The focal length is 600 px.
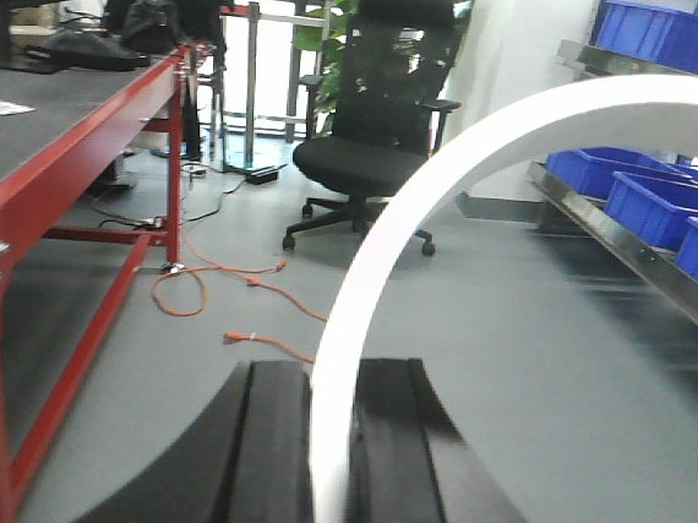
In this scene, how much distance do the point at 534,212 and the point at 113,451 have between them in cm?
211.7

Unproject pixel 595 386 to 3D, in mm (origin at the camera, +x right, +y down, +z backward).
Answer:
(729, 369, -1905)

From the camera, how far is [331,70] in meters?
2.945

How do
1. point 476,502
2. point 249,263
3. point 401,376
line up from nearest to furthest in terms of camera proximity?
point 476,502
point 401,376
point 249,263

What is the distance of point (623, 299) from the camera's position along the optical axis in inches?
94.68

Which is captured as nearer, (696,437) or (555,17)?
(696,437)

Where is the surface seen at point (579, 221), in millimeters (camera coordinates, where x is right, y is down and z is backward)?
(845, -150, -2317)

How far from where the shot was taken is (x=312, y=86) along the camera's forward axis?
2.288 metres

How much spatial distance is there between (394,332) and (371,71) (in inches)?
42.56

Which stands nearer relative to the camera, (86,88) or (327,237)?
(86,88)

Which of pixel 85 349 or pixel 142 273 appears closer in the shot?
pixel 85 349

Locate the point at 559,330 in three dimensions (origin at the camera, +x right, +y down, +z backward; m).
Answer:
(0.707, 0.230, -2.150)

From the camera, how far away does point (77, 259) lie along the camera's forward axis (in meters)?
2.135

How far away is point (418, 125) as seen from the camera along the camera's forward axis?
2.475 m

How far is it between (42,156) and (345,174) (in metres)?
1.321

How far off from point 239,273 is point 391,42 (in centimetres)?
109.0

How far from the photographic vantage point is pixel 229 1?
84.04 inches

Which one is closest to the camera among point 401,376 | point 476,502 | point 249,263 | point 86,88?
point 476,502

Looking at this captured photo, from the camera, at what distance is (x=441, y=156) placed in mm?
111

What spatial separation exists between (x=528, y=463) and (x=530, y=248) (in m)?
1.284

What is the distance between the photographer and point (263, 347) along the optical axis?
6.047 ft

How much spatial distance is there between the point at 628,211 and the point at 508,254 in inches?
22.77

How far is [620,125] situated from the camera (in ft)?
0.388
